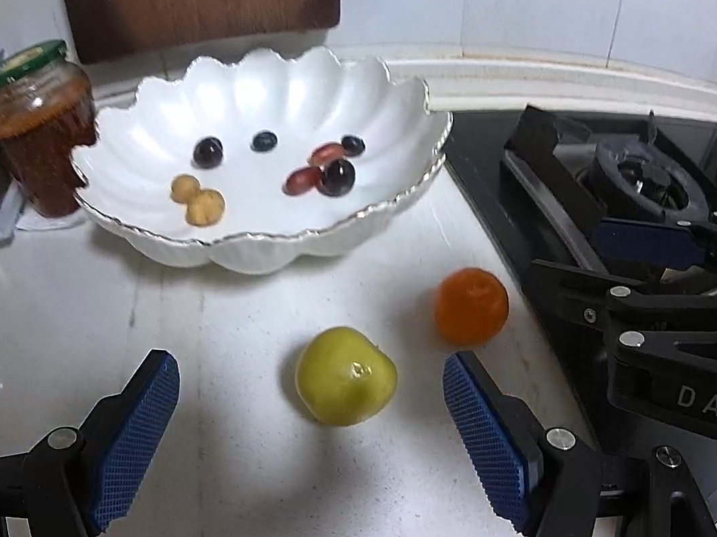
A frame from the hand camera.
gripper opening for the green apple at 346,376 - 4.6 centimeters
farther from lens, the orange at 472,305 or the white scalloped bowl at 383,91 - the white scalloped bowl
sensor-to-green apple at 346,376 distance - 17.5 centimeters
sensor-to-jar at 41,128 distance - 26.4 centimeters
